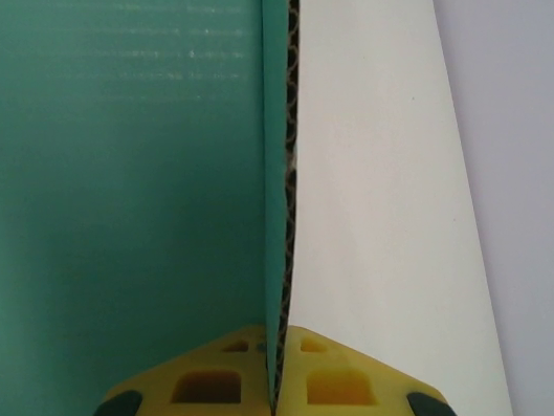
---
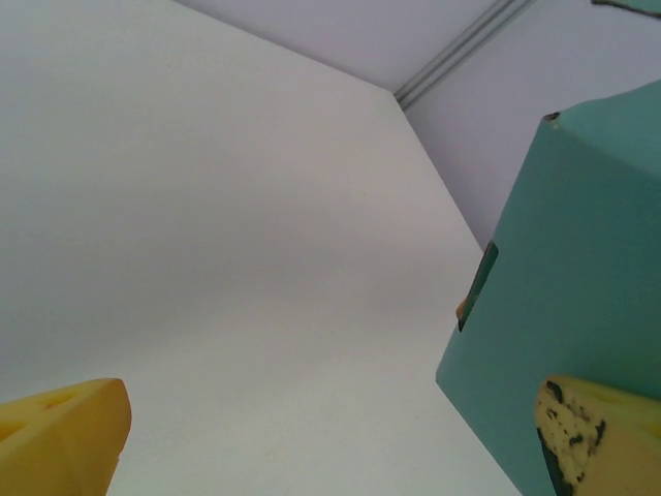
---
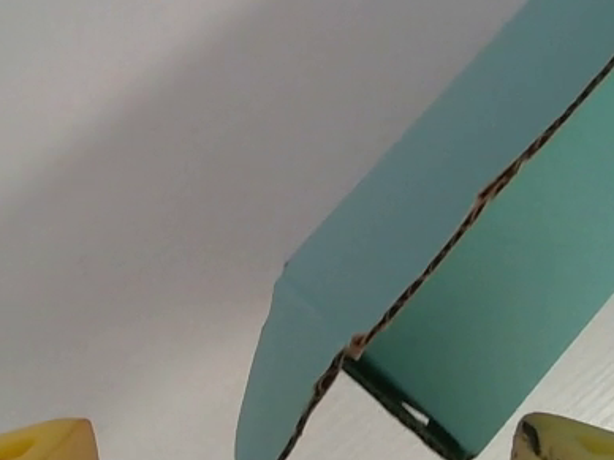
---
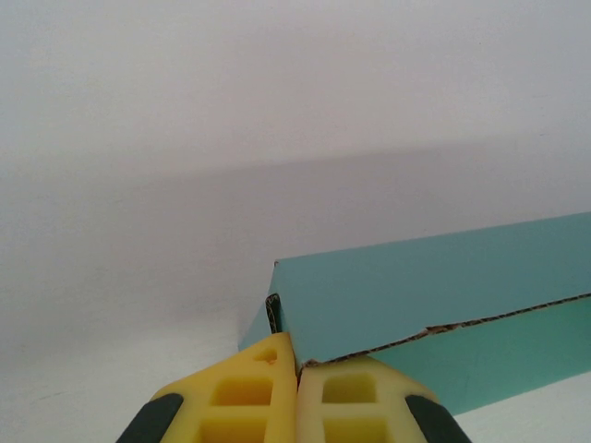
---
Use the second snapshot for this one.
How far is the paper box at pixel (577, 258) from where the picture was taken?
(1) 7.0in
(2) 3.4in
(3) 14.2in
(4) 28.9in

2

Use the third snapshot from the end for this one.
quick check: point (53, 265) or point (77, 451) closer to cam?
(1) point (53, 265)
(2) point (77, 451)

2

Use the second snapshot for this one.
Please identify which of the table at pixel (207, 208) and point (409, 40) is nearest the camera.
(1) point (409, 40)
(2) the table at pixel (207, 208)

2

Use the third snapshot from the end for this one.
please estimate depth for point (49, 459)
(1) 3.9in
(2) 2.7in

2

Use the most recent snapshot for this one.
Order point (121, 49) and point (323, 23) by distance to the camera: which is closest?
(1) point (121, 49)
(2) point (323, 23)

1

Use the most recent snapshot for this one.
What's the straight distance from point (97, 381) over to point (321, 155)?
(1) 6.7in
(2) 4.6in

1

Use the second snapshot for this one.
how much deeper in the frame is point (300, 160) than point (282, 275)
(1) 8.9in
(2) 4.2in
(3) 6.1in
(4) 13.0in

2

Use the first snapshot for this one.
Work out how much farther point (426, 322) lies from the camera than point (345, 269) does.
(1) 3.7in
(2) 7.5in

1

